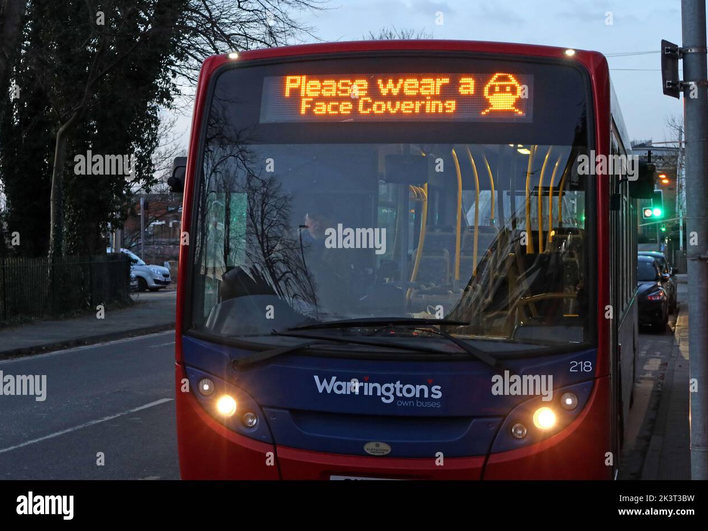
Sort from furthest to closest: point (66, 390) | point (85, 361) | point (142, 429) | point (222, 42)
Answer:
point (222, 42) → point (85, 361) → point (66, 390) → point (142, 429)

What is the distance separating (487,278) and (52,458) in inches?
177

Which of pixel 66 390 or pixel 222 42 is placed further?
pixel 222 42

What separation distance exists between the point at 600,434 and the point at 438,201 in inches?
55.9

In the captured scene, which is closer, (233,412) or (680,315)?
(233,412)

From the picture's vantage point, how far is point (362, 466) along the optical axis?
4.19m

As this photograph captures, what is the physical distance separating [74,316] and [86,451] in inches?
635

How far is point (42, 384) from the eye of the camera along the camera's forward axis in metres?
11.7

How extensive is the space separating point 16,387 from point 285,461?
27.8ft

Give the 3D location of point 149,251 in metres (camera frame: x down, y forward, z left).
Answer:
(-1.02, 64.59, 15.10)

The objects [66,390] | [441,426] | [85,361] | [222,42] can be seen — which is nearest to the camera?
[441,426]

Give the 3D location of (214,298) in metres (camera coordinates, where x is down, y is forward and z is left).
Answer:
(0.18, 4.76, 0.76)

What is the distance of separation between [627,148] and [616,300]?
10.9ft

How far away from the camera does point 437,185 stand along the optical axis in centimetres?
459

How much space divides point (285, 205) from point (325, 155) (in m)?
0.34

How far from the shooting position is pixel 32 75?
876 inches

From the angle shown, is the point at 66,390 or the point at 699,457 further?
the point at 66,390

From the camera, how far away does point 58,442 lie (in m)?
7.92

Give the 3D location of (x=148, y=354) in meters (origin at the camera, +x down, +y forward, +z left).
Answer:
(1.56, 15.37, 3.61)

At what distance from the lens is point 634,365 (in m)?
10.4

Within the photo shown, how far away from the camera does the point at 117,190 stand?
2689cm

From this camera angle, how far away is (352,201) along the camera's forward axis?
4.60 meters
